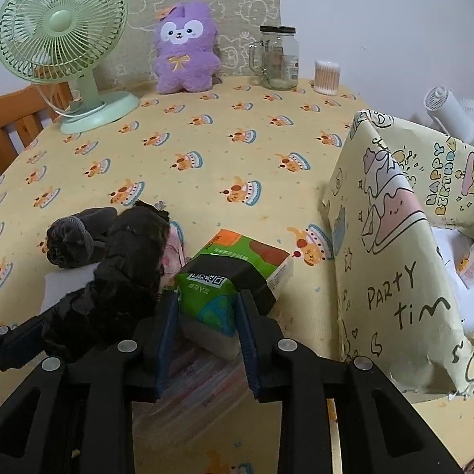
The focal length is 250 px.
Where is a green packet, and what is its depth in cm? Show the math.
Pixel: (233, 263)
Edge pixels: (194, 257), (272, 305)
Apparent size = √((272 - 194)² + (305 - 257)²) = 92 px
Real size ≈ 5.3 cm
Distance from the camera = focal length · real size / apparent size = 250 · 5.3 / 92 = 14.4 cm
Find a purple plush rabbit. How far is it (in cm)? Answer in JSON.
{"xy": [188, 62], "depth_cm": 41.3}
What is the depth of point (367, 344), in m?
0.086
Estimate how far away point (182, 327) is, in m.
0.138
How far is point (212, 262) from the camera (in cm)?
13.9
